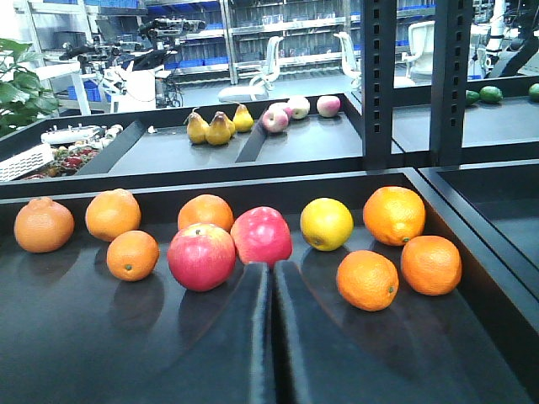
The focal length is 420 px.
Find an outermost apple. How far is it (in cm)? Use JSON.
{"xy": [200, 254], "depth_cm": 57.0}
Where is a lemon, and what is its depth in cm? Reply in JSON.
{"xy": [326, 220], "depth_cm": 64.1}
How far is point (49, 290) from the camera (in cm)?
65.1
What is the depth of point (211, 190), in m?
0.803
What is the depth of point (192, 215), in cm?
68.9
